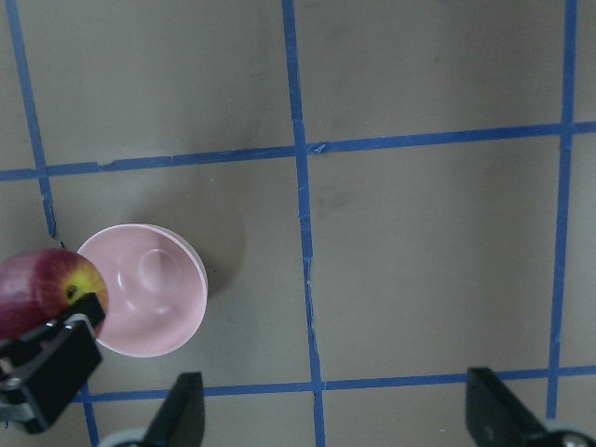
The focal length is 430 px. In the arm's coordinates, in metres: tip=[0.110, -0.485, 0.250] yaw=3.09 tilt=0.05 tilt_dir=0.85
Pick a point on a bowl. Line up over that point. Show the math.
Bowl: at (154, 274)
Going straight down, the gripper lands at: (322, 247)
Gap right in the picture: about -0.165 m
Gap up in the picture: about -0.024 m
Picture right, in the arm's axes = (cos(yaw), sin(yaw)) = (cos(3.09), sin(3.09)) = (-0.999, 0.052)
Picture up, in the arm's axes = (-sin(yaw), cos(yaw)) = (-0.052, -0.999)
Move = gap right * picture right + gap up * picture up = -0.165 * (-0.999, 0.052) + (-0.024) * (-0.052, -0.999) = (0.166, 0.015) m
New position = tip + move = (0.110, -0.485) + (0.166, 0.015) = (0.276, -0.470) m
Length of the move = sqrt(0.166^2 + 0.015^2) = 0.167 m
Lined up to begin with (within 0.02 m)? 0.167 >= 0.02, so no
